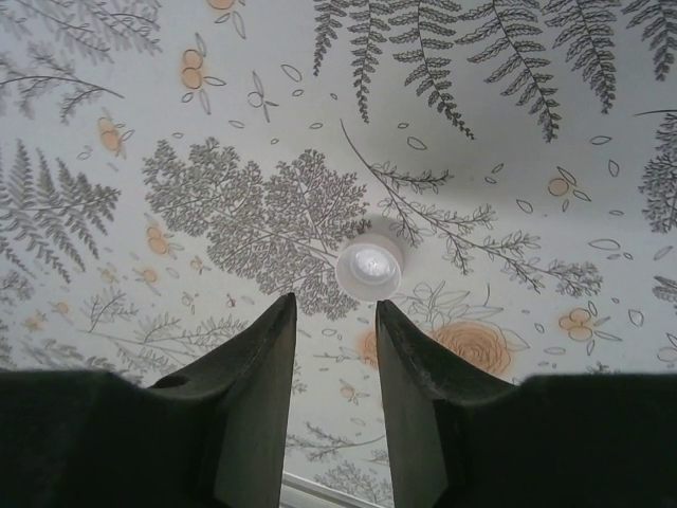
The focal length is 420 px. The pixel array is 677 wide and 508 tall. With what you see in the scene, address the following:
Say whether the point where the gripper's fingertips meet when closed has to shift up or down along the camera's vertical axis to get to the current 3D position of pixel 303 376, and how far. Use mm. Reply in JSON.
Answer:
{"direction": "down", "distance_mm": 55}

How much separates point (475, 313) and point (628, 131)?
0.320ft

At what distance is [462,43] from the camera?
152 mm

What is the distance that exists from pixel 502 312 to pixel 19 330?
0.340 meters

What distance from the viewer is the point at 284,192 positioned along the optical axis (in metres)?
0.199

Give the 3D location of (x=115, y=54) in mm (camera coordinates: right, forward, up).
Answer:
(-104, 190, 91)

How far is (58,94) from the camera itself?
0.684ft

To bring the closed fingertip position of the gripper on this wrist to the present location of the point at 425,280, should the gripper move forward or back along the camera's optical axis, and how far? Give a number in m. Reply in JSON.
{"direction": "forward", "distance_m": 0.050}

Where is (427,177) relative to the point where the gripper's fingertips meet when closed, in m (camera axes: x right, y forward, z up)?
(0.039, 0.028, 0.051)

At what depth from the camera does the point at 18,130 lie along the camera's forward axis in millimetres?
225

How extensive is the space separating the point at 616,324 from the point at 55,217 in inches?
12.02

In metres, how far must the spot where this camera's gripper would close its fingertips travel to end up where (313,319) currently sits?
0.082

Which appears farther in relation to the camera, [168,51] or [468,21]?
[168,51]

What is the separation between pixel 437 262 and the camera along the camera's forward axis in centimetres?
19.3

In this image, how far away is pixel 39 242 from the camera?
0.261 metres

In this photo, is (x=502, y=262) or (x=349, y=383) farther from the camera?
(x=349, y=383)

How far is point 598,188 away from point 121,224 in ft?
0.780

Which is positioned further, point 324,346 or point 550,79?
point 324,346

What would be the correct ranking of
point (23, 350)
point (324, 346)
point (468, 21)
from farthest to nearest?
1. point (23, 350)
2. point (324, 346)
3. point (468, 21)

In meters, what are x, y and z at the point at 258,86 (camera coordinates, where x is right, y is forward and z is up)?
(-0.035, 0.179, 0.072)

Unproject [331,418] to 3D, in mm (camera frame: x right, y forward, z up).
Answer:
(-6, 260, -104)

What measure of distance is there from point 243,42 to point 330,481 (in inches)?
10.85

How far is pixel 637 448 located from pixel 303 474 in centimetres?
30.4

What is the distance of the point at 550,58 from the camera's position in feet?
0.480

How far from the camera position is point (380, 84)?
166 mm

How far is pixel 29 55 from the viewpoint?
7.99 inches

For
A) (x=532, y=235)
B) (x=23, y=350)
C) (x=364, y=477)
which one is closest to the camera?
(x=532, y=235)
